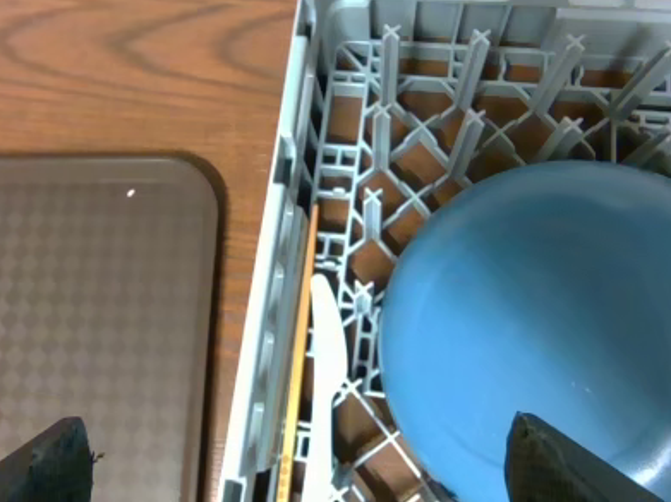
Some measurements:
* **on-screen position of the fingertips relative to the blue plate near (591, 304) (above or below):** Below.
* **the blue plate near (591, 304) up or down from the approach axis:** Down.
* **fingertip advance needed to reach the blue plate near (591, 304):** 14.0 cm.
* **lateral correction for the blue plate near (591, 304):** Right 12.5 cm.
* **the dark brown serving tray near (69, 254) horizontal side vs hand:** Left.
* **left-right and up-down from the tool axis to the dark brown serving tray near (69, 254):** Left 17.8 cm, down 10.0 cm.
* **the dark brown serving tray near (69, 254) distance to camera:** 42.1 cm.
